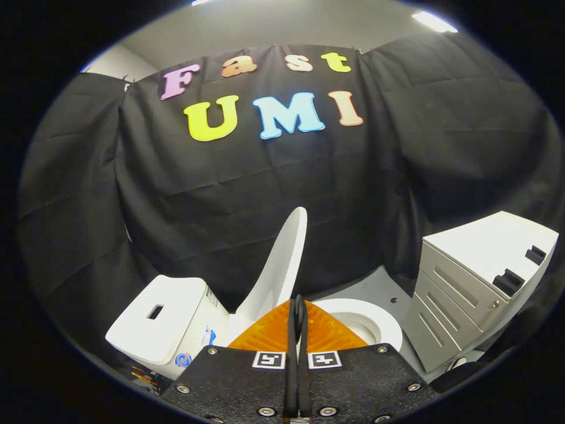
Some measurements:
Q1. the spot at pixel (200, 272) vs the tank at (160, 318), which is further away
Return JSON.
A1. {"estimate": "spot at pixel (200, 272)"}

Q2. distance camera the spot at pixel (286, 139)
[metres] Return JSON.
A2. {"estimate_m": 0.974}

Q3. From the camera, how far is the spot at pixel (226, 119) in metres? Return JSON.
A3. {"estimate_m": 0.912}

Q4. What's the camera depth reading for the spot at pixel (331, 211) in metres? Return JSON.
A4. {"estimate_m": 1.076}

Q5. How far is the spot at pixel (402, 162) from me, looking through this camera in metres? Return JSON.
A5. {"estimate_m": 0.967}

